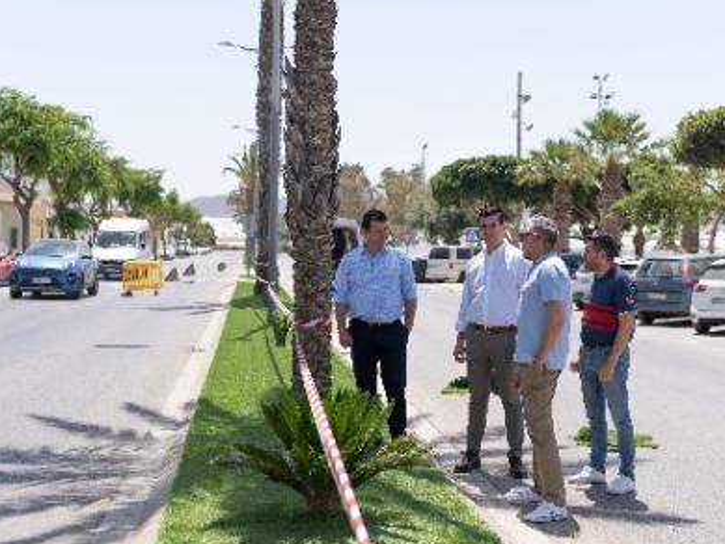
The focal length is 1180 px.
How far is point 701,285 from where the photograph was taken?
2382 centimetres

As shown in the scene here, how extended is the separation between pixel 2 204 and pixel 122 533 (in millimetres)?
65843

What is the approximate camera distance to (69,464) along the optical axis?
9759 mm

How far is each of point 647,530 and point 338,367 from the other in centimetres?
879

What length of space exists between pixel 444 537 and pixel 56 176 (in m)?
66.6

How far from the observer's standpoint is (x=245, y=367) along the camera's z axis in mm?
15497

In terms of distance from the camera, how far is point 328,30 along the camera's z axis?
11.2m

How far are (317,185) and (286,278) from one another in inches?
1824

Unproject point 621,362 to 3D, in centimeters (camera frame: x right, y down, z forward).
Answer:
(186, 65, 843)

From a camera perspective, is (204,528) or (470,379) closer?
(204,528)

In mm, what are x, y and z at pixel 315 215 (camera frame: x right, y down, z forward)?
(-425, -521, 10819)

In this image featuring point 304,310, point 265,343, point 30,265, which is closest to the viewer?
point 304,310

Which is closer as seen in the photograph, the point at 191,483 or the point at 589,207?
the point at 191,483

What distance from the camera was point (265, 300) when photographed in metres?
30.2

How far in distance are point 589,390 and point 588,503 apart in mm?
845

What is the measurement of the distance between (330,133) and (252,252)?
4590 cm

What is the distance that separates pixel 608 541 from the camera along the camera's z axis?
7.28 m

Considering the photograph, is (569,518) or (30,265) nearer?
(569,518)

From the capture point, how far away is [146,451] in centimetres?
1038

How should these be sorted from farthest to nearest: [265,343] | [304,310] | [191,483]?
1. [265,343]
2. [304,310]
3. [191,483]

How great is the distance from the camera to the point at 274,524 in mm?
7119

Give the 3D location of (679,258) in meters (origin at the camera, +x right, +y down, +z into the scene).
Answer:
(7.34, -0.32, 27.11)

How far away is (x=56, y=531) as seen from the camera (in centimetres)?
750
